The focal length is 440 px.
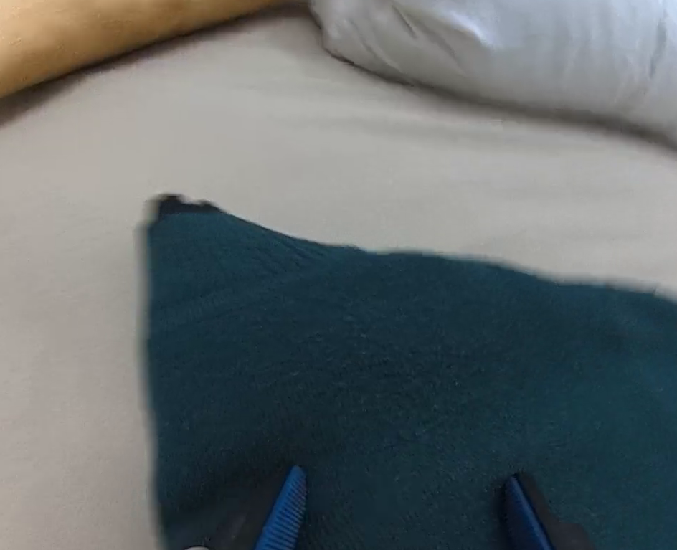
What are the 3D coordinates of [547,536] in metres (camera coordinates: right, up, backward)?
(0.043, -0.054, -0.072)

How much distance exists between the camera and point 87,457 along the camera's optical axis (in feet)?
0.357

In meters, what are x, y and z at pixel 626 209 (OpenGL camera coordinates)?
(0.207, 0.058, -0.271)

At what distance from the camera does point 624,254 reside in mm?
234

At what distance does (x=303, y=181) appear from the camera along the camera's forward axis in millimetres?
208

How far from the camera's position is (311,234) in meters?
0.185

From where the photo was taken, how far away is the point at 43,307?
0.456ft

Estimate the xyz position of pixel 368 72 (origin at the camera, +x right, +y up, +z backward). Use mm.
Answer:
(18, 163, -323)

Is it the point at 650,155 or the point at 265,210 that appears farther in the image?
the point at 650,155

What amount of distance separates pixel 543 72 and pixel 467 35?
0.226ft

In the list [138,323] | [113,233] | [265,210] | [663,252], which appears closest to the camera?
[138,323]

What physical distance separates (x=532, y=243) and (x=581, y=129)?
213 millimetres

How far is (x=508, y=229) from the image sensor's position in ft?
0.714

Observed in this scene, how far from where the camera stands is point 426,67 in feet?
0.932

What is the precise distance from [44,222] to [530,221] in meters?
0.246

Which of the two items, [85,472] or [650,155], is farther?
[650,155]

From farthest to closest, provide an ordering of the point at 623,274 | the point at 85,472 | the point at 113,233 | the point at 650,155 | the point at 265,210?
the point at 650,155 → the point at 623,274 → the point at 265,210 → the point at 113,233 → the point at 85,472

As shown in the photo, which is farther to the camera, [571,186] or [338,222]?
[571,186]

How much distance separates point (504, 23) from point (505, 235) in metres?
0.151

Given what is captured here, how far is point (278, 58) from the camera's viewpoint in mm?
315

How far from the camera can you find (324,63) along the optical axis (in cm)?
32.2

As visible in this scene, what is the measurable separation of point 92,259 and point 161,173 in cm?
5.8

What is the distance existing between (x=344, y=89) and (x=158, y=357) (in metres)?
0.231
